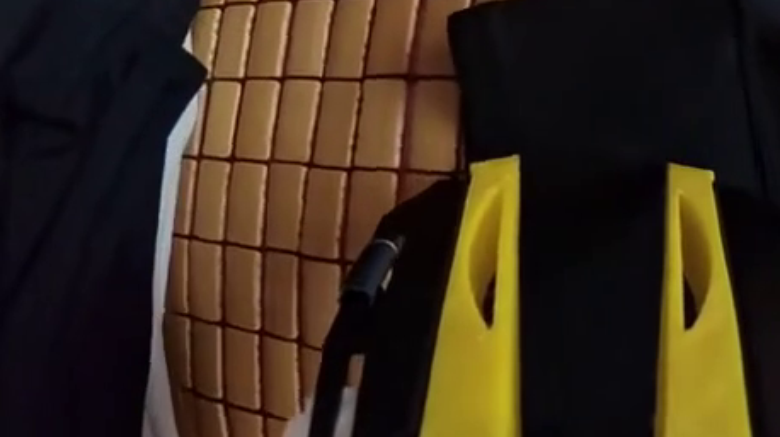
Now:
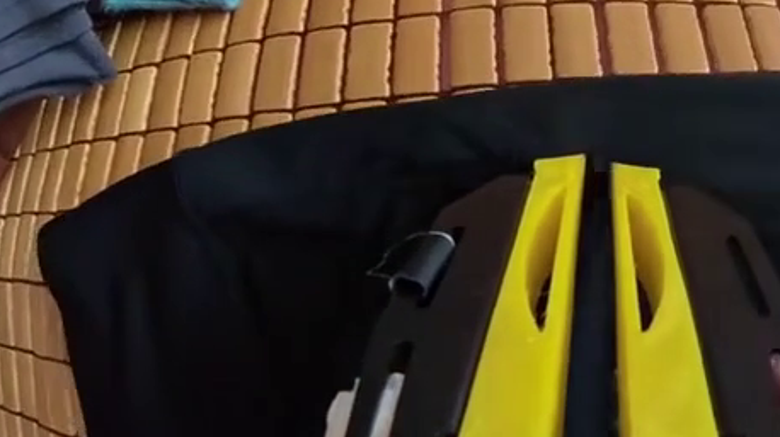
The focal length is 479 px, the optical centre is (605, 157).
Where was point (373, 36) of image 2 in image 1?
out of view
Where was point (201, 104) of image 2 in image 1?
out of view
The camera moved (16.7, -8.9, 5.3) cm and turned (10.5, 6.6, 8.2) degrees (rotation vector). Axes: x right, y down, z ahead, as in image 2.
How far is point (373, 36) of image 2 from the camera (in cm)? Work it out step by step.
In image 1: out of view, so can't triangulate
Depth by eye ≈ 20.4 cm
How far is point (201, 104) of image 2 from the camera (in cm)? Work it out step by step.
In image 1: out of view, so can't triangulate
Depth by eye ≈ 18.6 cm
